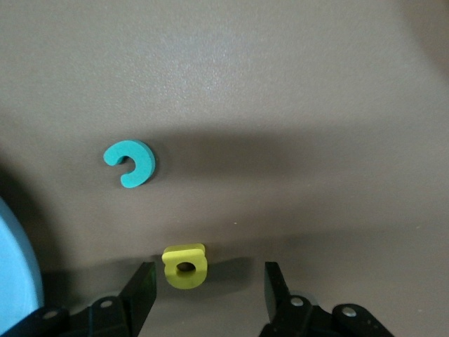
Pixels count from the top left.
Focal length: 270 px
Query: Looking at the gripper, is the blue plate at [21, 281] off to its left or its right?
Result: Left.
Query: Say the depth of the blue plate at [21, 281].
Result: ~14.0 cm.
